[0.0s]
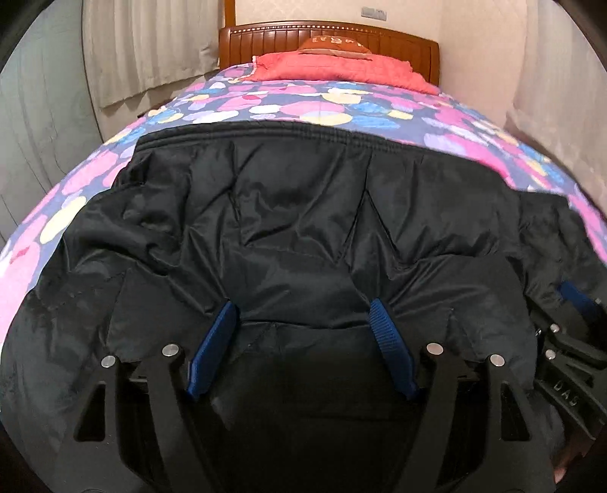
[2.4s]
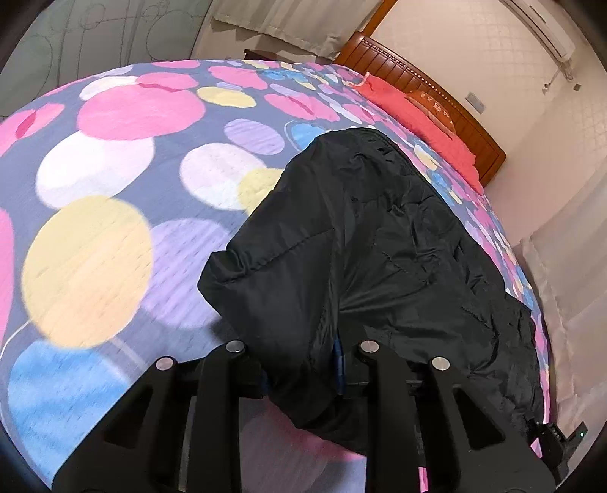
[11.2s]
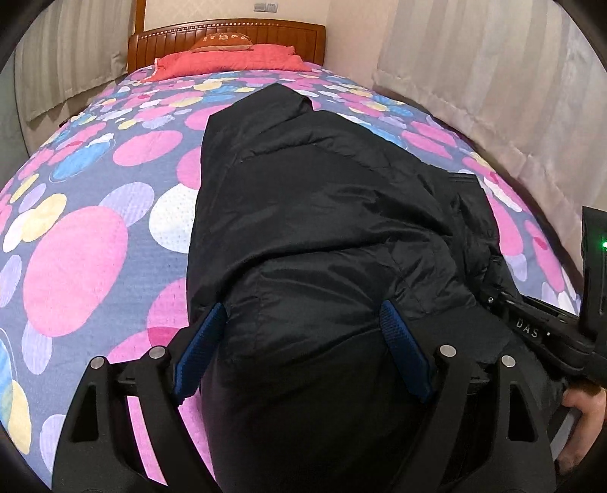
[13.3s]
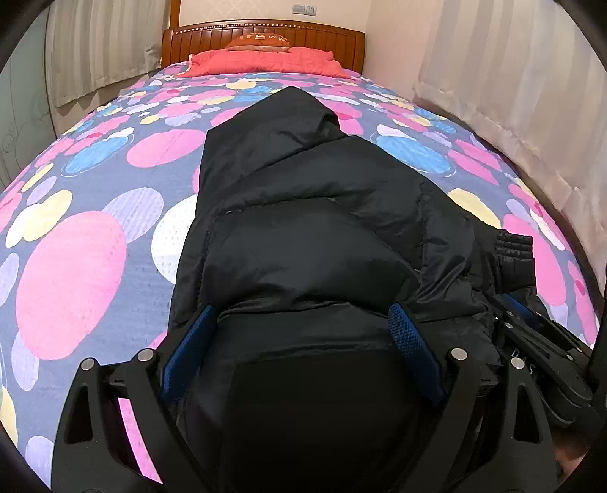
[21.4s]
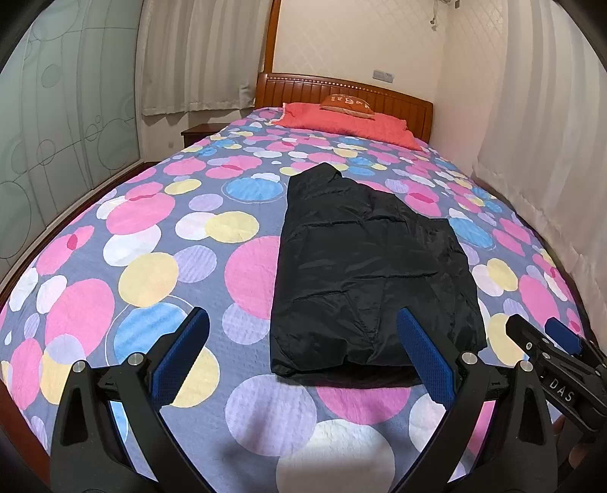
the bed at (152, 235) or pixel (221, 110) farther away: Pixel (221, 110)
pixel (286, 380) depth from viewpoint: 8.3 inches
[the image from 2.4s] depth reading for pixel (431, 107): 39.6 inches
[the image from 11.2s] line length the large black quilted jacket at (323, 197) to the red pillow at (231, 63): 50.6 inches
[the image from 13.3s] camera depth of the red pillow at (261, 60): 36.2 inches
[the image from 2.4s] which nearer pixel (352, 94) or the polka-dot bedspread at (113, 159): The polka-dot bedspread at (113, 159)
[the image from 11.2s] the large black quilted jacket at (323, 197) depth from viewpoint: 4.9 inches
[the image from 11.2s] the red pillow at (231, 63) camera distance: 35.8 inches
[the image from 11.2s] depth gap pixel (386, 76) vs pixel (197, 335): 26.7 inches
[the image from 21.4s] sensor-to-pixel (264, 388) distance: 7.9 inches
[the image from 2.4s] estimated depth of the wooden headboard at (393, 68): 46.6 inches
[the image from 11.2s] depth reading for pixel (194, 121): 15.1 inches
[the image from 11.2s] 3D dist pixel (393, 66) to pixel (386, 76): 2.6 inches
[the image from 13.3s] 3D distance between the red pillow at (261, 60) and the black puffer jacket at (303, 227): 50.1 inches
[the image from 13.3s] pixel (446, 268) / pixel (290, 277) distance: 3.3 inches
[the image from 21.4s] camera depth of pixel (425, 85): 55.6 inches
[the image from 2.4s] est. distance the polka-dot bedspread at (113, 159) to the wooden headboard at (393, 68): 68.3 inches
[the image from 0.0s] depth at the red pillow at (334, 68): 32.9 inches
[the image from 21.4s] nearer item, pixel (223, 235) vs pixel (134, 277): Pixel (134, 277)
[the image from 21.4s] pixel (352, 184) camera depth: 14.0 inches
